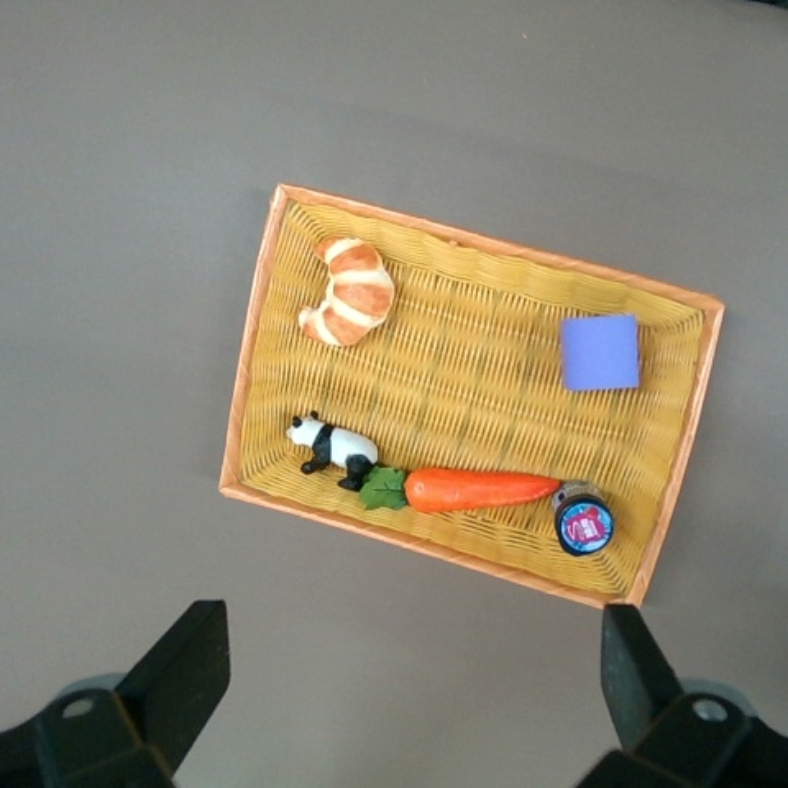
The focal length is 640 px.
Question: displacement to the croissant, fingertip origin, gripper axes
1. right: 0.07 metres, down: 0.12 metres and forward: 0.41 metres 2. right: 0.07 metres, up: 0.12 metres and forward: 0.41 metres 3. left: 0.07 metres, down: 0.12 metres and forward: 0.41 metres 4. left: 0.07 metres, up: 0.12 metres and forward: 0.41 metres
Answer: 4.

